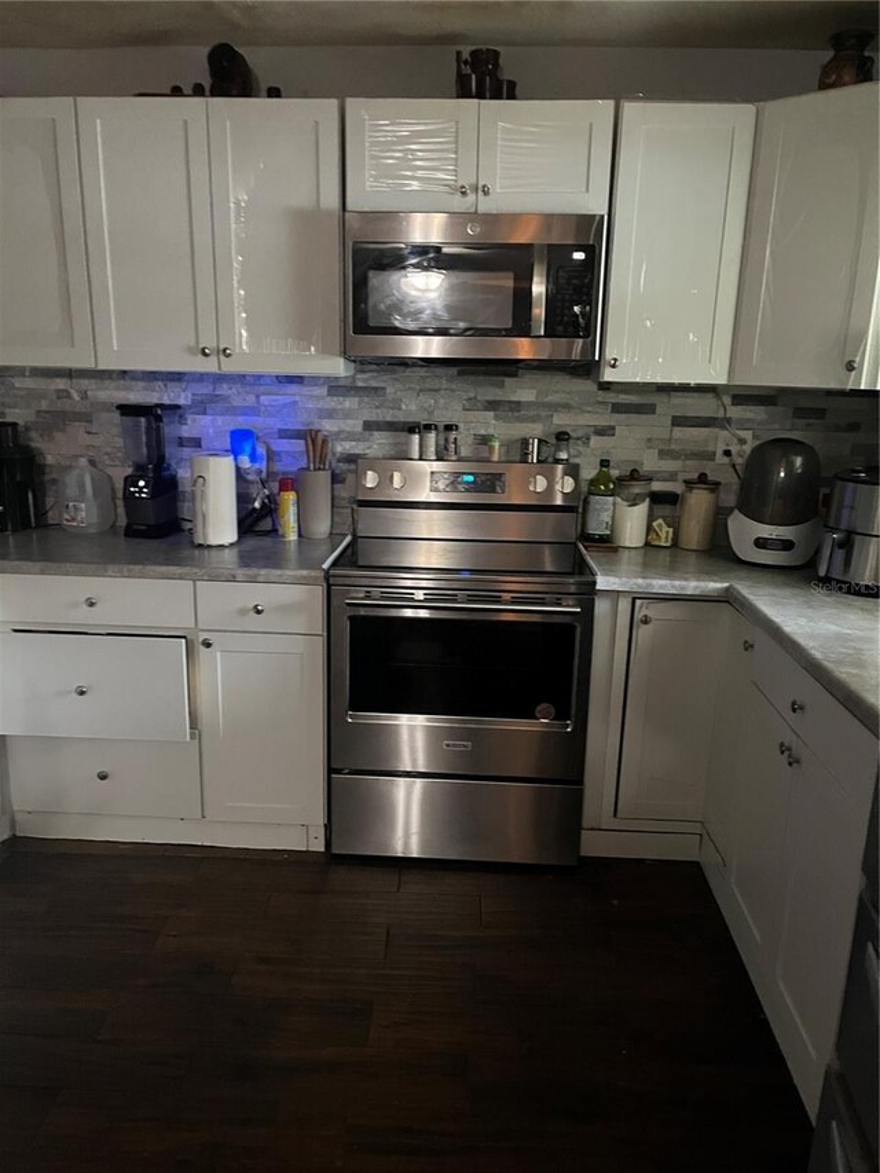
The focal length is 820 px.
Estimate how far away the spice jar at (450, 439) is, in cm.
261.9
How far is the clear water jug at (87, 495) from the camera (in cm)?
277.5
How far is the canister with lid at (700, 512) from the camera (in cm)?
264.9
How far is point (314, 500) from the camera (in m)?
2.645
